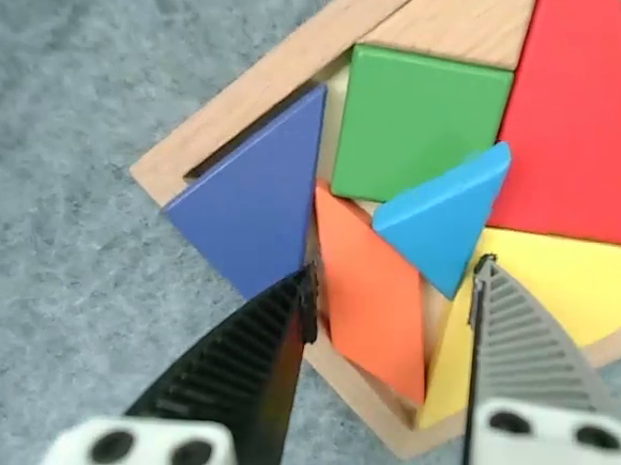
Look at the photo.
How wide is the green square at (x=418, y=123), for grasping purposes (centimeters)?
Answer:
Around 3.4 centimeters
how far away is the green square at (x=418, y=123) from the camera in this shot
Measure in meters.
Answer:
Around 0.108 meters
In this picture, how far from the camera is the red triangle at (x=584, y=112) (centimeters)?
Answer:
Around 10.6 centimeters
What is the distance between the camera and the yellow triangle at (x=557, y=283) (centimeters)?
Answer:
Around 12.3 centimeters
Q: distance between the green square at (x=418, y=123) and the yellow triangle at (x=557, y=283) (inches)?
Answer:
Around 2.2 inches
